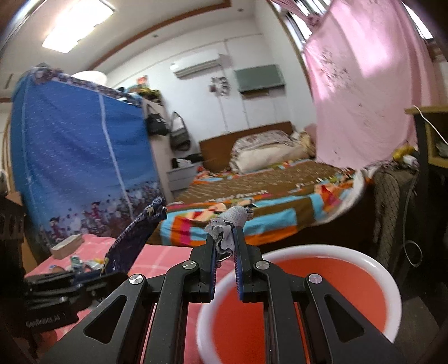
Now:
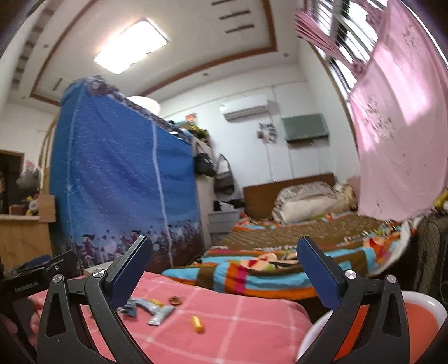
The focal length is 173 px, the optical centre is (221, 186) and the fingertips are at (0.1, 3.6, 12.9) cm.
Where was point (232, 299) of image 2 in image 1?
[159, 249]
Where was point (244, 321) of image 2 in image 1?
[161, 268]
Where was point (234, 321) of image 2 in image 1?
[153, 269]
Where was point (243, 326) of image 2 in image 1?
[159, 273]
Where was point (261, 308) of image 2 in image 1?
[182, 256]
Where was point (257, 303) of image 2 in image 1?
[182, 252]
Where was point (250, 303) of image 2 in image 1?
[174, 252]
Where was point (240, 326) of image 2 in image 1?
[157, 272]
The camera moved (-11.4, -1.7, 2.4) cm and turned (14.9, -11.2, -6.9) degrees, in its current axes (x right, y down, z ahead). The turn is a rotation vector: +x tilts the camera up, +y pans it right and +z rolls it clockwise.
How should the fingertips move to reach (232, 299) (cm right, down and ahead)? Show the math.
Same point in image 1: (159, 249)
Lens distortion: too large to triangulate
Depth by eye ≈ 29.5 cm
Right of the camera ≈ 2.1 cm
Down from the camera ≈ 22.6 cm
Offset = (right, down, depth) - fingertips = (2.1, 22.6, 29.5) - (0.1, 3.6, 12.9) = (2.0, 19.0, 16.6) cm
If I closed now, would that point be between the fingertips? no
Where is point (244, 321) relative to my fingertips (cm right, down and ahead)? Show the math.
Same point in image 1: (161, 268)
Lens distortion: too large to triangulate
Depth by eye ≈ 21.7 cm
Right of the camera ≈ 3.7 cm
Down from the camera ≈ 21.9 cm
Offset = (right, down, depth) - fingertips = (3.7, 21.9, 21.7) - (0.1, 3.6, 12.9) = (3.6, 18.3, 8.8) cm
If I closed now, would that point be between the fingertips? no
